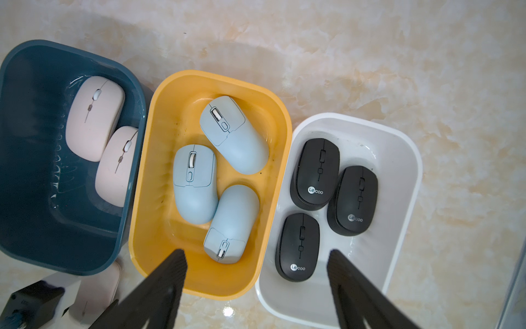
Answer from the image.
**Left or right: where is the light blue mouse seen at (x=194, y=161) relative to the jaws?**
left

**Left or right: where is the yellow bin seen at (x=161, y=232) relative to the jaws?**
left

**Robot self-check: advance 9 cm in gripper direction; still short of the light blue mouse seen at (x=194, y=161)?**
yes

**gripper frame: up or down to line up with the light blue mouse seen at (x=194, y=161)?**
down

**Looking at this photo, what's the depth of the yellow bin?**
27.5 cm

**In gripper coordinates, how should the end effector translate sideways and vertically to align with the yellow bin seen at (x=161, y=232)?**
left by 14.5 cm, down by 12.6 cm

